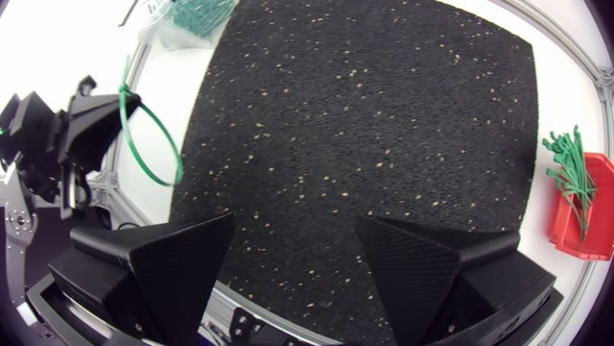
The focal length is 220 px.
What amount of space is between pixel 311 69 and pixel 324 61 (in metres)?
0.023

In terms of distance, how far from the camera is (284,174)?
1.010 ft

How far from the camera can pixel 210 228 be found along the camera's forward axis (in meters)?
0.077

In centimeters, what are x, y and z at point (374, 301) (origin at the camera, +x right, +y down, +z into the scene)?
(10.9, 19.8, 25.1)

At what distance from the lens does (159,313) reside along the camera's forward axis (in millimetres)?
41

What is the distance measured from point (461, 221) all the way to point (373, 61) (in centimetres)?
25.0

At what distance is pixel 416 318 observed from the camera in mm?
53

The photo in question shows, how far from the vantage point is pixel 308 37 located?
308 mm

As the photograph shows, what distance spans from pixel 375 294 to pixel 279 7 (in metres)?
0.501

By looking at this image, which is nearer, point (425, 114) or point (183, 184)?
point (425, 114)

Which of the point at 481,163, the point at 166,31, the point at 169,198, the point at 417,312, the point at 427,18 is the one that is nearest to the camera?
the point at 417,312

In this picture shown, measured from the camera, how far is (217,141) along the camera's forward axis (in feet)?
1.161

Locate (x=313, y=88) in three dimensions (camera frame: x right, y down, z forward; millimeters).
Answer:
(22, -105, 300)

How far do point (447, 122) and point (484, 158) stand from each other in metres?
0.074

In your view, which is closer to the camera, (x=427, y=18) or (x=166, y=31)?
(x=427, y=18)

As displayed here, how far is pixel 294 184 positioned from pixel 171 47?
465 mm

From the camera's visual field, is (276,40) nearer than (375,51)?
No

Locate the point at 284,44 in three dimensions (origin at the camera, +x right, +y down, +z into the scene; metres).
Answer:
(-0.022, -0.193, 0.322)

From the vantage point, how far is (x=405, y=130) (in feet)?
0.835

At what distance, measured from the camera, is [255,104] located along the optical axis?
0.332 m

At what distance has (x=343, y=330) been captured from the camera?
0.260m

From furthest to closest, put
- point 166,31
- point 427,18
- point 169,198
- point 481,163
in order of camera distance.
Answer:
1. point 169,198
2. point 166,31
3. point 427,18
4. point 481,163

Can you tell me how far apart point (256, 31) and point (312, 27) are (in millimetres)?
107
